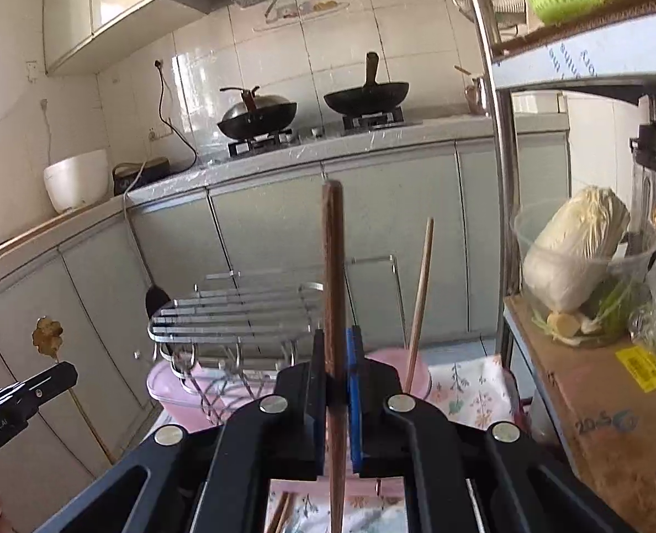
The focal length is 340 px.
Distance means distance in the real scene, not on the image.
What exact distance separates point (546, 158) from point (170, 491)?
111.5cm

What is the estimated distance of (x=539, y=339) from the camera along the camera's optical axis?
41.7cm

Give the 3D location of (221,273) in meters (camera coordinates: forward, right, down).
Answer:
(1.183, -0.383, 0.026)

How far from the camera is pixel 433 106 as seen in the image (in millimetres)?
1327

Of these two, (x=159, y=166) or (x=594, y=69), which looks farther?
(x=159, y=166)

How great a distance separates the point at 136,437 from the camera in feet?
3.264

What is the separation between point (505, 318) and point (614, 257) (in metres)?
0.235

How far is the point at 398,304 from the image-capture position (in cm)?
112.5

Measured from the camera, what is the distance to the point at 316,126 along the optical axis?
4.786 ft

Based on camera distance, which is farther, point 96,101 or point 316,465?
point 96,101

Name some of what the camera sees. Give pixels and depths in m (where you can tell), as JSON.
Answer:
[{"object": "long brown wooden utensil", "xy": [332, 273]}, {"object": "cardboard box", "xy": [627, 416]}, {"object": "pink cup", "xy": [419, 372], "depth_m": 0.248}, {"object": "chopstick", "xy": [421, 295]}, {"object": "pink tray", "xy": [163, 386], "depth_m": 0.299}]

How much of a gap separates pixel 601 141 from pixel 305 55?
124.4 cm

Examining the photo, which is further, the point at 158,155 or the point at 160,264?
the point at 158,155

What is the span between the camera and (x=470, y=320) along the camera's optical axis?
44.15 inches

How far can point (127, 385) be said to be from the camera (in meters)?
1.029

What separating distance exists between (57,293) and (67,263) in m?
0.102

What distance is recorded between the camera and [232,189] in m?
1.040

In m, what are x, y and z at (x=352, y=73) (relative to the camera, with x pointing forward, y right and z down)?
(1.330, 0.103, -0.848)
